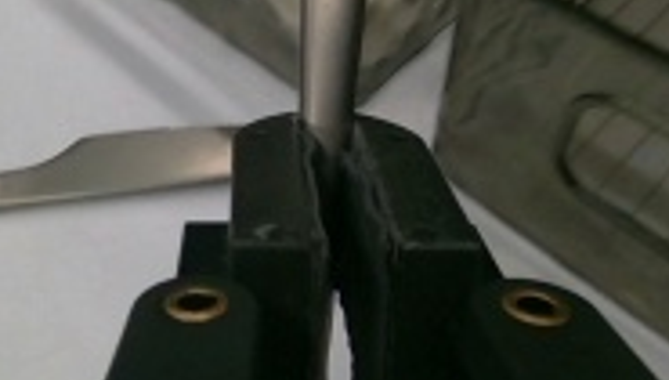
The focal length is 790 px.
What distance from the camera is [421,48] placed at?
0.24 metres

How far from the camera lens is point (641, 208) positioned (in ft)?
0.69

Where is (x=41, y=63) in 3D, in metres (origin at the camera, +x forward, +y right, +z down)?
(0.242, -0.094, -0.041)

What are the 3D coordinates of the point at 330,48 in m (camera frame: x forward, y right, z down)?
(0.087, -0.001, -0.016)

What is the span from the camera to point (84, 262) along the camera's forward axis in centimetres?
20.4

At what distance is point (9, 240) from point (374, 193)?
155 millimetres

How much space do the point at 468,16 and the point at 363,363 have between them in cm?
10.2

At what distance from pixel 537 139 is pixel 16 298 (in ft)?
0.44

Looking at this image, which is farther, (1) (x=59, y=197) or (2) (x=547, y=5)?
(1) (x=59, y=197)

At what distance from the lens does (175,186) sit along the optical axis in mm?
212

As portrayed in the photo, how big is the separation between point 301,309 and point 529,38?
0.10 m

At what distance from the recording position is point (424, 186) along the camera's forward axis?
3.31 inches

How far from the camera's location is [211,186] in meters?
0.21

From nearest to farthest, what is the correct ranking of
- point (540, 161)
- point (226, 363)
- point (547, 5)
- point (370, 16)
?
point (226, 363) < point (547, 5) < point (540, 161) < point (370, 16)

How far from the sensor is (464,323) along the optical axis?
7.2 centimetres

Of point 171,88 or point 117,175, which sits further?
point 171,88

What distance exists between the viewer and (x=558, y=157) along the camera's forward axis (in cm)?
17.7

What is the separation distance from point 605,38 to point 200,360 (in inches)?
4.25

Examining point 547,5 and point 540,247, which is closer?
point 547,5

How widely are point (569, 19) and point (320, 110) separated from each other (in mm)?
74

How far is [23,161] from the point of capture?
8.72 inches

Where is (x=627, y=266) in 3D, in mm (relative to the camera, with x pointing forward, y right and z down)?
(187, 65, 16)

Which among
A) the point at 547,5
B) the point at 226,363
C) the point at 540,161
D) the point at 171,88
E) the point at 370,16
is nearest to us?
the point at 226,363
